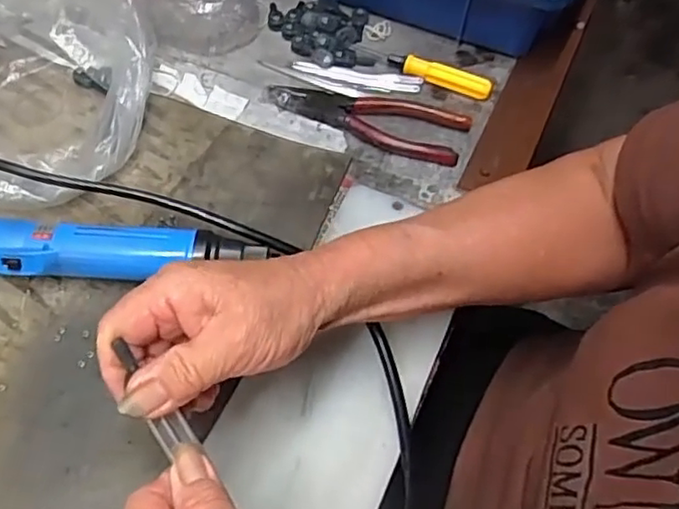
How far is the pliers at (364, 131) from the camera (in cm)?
49.3
